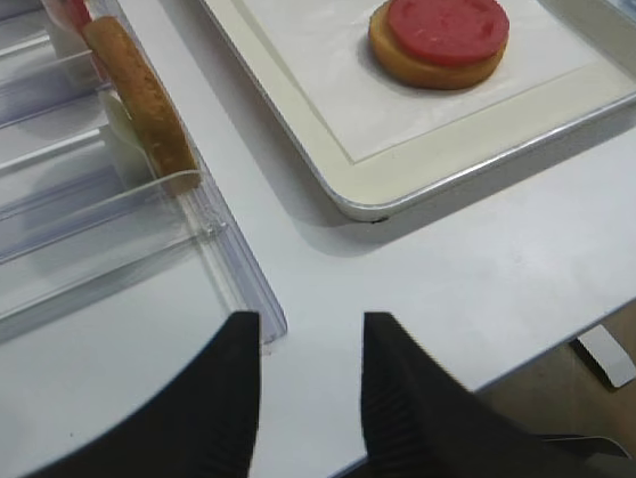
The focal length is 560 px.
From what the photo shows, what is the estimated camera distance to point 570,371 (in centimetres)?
105.7

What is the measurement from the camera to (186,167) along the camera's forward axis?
0.287m

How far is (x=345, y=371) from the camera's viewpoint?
0.282 metres

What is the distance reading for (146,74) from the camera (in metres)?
0.259

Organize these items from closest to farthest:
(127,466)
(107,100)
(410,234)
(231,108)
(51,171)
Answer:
(127,466), (107,100), (410,234), (51,171), (231,108)

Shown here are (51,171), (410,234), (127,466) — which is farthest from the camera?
(51,171)

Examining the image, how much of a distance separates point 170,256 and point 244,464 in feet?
0.746

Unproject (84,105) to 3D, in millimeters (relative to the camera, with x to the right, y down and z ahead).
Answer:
(-159, -91, 378)

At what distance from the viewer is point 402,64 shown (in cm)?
37.3

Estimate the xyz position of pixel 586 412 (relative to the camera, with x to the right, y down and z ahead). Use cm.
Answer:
(47.7, 30.8, 101.9)

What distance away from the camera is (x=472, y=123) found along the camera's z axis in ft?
1.198

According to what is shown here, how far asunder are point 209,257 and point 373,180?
110 millimetres

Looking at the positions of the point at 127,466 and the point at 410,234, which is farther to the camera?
the point at 410,234

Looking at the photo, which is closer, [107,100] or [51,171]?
[107,100]

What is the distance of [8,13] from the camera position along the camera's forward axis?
0.429 metres

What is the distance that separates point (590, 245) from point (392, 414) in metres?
0.271

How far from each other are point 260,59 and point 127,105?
162 mm

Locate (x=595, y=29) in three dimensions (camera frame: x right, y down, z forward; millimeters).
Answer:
(199, -150, 402)

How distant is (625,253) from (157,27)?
1.159ft

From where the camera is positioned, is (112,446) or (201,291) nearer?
(112,446)

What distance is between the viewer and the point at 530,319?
296mm

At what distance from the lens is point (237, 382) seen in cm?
9.0

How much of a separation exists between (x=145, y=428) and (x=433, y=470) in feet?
0.120
